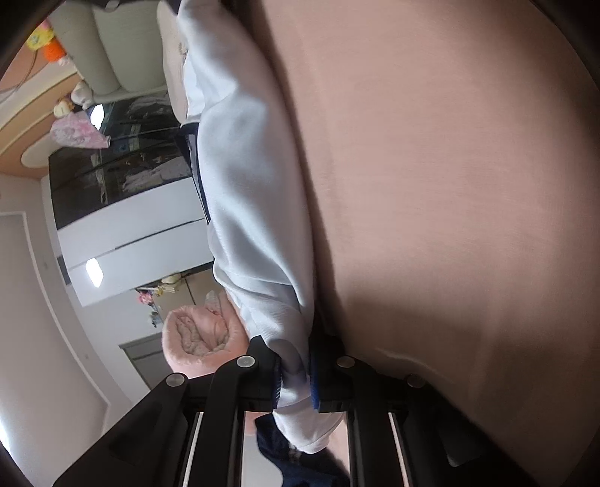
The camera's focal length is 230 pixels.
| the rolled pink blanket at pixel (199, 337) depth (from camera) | 95.0 centimetres |
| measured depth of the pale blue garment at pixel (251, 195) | 7.7 centimetres |
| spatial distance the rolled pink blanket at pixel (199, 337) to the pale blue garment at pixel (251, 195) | 103.9 centimetres |
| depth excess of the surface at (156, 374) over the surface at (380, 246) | 214.9 centimetres |
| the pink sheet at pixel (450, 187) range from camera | 4.1 centimetres |
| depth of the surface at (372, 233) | 6.8 centimetres |
